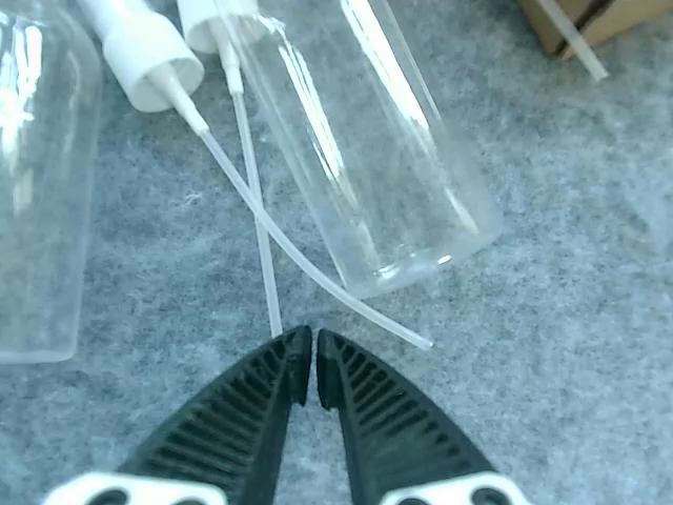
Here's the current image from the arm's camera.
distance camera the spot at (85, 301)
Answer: 138mm
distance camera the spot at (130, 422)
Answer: 133mm
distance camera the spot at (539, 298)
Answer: 138mm
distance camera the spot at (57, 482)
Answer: 131mm
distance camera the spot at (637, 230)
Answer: 140mm
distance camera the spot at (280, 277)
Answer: 139mm
